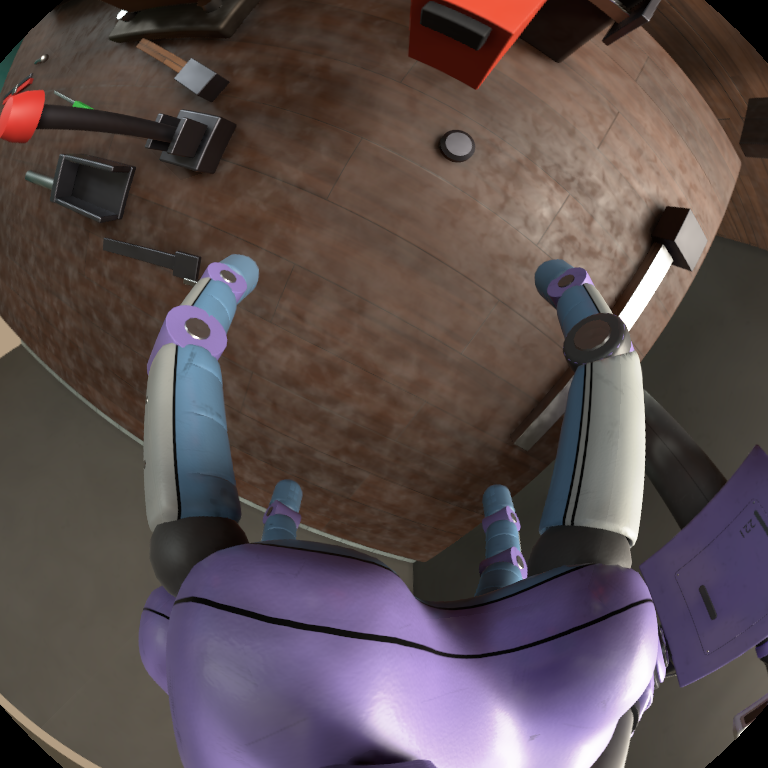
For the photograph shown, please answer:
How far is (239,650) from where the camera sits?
0.059ft

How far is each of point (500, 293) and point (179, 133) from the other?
1.883ft

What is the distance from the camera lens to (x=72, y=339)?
546 millimetres

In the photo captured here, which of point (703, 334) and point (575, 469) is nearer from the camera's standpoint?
point (575, 469)

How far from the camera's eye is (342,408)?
60.8cm

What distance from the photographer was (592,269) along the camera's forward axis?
0.43 metres

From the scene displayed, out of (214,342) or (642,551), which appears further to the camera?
(642,551)

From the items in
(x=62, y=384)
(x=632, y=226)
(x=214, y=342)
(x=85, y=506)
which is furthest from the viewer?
(x=62, y=384)

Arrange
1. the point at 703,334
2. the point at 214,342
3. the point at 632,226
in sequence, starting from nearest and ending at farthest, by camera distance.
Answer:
the point at 214,342 < the point at 632,226 < the point at 703,334

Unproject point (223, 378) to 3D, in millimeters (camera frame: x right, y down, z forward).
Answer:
(-345, -12, 586)

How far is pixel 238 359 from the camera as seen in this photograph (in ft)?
1.84

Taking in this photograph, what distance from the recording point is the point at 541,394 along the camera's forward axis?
571mm

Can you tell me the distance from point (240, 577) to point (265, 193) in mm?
538

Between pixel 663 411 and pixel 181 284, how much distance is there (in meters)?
1.13

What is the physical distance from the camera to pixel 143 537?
1.38 metres

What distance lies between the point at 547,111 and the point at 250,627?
62.2cm

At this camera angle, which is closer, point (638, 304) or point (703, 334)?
point (638, 304)

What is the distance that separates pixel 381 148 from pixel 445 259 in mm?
211

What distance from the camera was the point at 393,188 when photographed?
0.40 m

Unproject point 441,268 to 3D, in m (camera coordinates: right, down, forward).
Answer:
(0.094, -0.189, 0.462)

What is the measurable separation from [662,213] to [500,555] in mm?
694

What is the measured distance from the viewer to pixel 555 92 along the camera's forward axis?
0.906 ft

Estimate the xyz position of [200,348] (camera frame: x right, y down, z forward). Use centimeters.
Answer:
(-5.1, -1.0, 7.2)
